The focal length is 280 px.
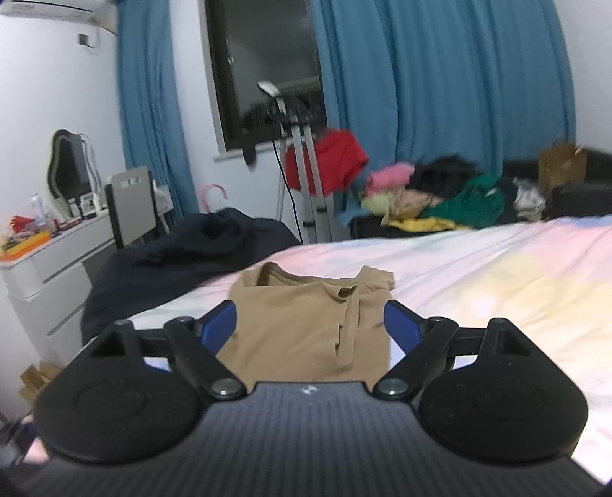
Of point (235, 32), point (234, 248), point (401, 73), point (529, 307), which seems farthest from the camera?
point (235, 32)

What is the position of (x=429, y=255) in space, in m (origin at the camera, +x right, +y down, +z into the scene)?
(0.228, 0.035, 0.513)

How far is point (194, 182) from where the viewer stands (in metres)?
1.80

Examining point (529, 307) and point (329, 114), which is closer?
point (529, 307)

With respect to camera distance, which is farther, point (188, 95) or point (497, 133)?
point (188, 95)

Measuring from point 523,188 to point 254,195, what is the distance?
1563mm

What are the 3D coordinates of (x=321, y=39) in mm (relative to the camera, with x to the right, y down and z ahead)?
(53, -1042, 1236)

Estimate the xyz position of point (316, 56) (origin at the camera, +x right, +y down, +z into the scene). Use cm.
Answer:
(3.0, -110.6, 148.2)

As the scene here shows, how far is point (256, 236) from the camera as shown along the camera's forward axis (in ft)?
2.02

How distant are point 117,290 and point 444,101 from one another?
1.60 metres

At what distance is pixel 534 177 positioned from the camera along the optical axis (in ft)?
4.07

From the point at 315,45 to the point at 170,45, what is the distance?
1.01 m

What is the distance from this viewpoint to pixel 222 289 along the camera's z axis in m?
0.53

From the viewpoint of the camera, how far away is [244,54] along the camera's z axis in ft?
5.10

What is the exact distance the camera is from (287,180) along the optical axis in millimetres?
1209

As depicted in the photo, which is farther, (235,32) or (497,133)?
(235,32)

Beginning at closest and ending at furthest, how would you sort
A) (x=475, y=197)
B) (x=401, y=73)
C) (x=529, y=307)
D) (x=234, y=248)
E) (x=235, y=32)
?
(x=529, y=307), (x=234, y=248), (x=475, y=197), (x=401, y=73), (x=235, y=32)

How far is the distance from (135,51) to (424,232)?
213.7cm

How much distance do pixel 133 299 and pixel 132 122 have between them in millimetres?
1682

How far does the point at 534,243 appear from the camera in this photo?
44.4cm

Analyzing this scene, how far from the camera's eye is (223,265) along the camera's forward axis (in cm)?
56.0

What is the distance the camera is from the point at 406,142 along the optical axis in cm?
137.7

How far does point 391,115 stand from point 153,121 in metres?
1.50
